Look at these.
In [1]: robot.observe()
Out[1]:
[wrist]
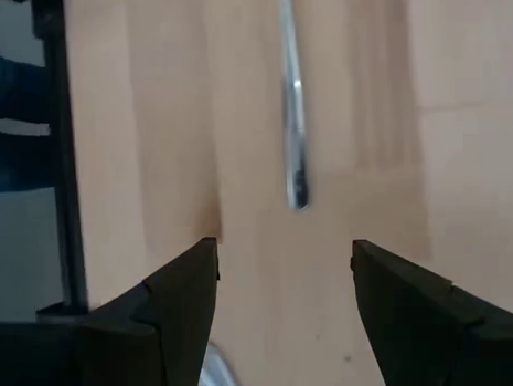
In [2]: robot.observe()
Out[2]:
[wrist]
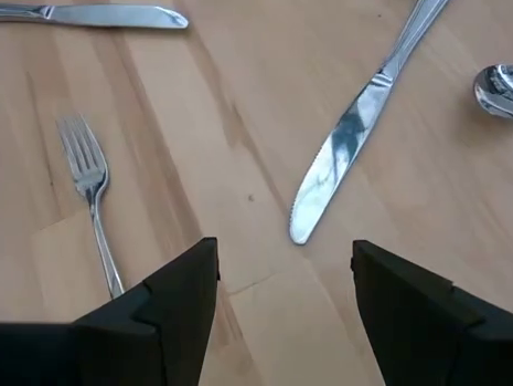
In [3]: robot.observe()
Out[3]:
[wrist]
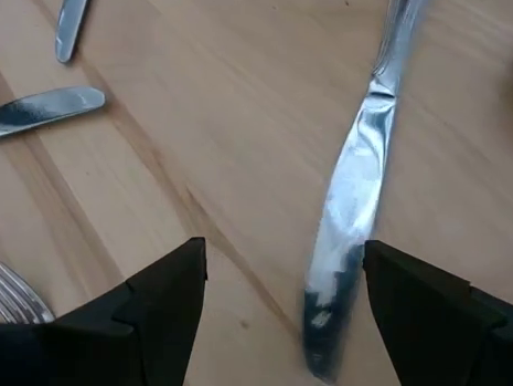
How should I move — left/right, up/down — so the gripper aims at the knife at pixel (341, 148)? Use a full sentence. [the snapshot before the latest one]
The in-plane displacement between the gripper axis and the knife at pixel (341, 148) amounts to 0.038 meters to the right and 0.007 meters up.
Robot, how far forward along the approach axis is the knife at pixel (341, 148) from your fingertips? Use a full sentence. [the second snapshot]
The knife at pixel (341, 148) lies ahead of the gripper tips, along the gripper axis, by 0.097 meters.
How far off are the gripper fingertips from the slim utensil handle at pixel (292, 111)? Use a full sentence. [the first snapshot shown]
The separation between the fingertips and the slim utensil handle at pixel (292, 111) measures 0.076 meters.
